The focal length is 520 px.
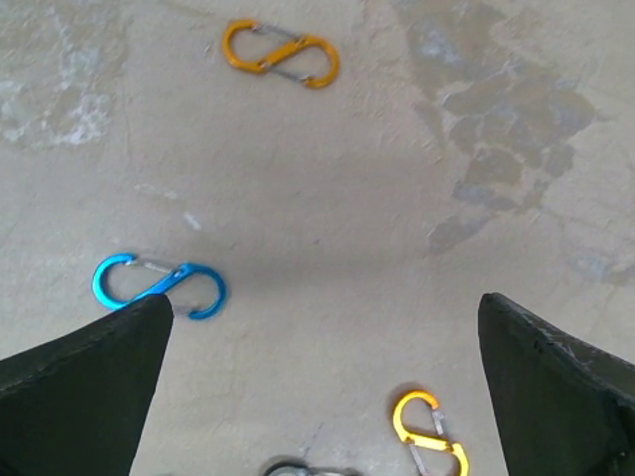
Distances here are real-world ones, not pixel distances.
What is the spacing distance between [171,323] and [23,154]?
0.111m

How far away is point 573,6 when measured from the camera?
0.839 ft

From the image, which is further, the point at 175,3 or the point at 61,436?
the point at 175,3

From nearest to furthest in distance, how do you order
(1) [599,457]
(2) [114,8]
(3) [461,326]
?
(1) [599,457], (2) [114,8], (3) [461,326]

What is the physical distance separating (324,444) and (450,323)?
3.08 inches

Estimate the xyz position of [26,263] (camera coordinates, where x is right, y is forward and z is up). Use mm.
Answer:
(-115, 213, -10)

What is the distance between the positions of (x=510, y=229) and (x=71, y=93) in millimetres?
204

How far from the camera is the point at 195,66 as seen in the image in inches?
8.82

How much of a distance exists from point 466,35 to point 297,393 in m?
0.185

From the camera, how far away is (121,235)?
0.219 metres

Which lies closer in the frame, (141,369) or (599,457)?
(599,457)

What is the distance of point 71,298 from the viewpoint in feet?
0.707

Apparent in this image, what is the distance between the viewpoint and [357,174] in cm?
23.6

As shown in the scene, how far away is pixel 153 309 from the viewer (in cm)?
13.8

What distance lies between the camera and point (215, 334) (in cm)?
22.5

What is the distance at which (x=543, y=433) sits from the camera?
98 mm

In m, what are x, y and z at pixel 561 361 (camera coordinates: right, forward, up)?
(0.044, 0.091, -0.022)
